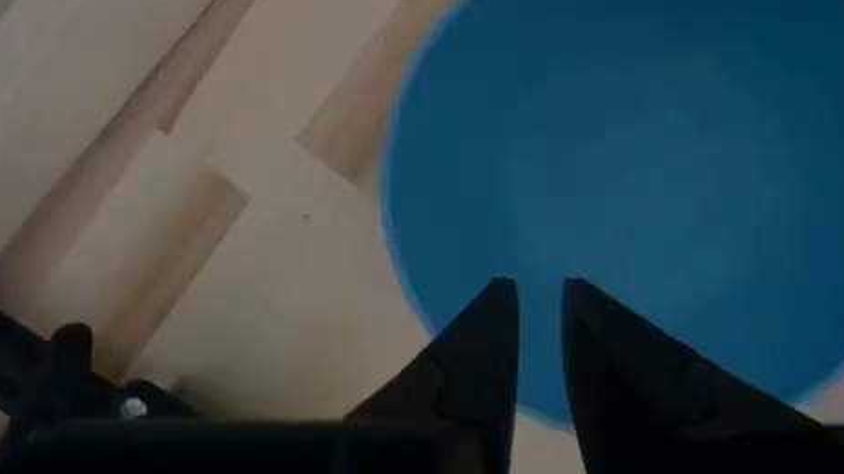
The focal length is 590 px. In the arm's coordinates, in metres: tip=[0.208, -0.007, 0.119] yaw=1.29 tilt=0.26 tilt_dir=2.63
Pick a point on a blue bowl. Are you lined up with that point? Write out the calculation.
Blue bowl: at (660, 141)
Where the gripper would land: (503, 233)
Gap right in the image ≈ 0.059 m
Gap up in the image ≈ 0.034 m
Image right, in the arm's axes = (cos(yaw), sin(yaw)) = (cos(1.29), sin(1.29)) = (0.277, 0.961)
Image up, in the arm's axes = (-sin(yaw), cos(yaw)) = (-0.961, 0.277)
Move = gap right × image right + gap up × image up = 0.059 × (0.277, 0.961) + 0.034 × (-0.961, 0.277) = (-0.016, 0.066) m
Goal = tip + move = (0.208, -0.007) + (-0.016, 0.066) = (0.192, 0.059) m
Distance to move = √((-0.016)² + 0.066²) = 0.068 m
Lined up (within 0.02 m)? 0.068 ≥ 0.02, so no
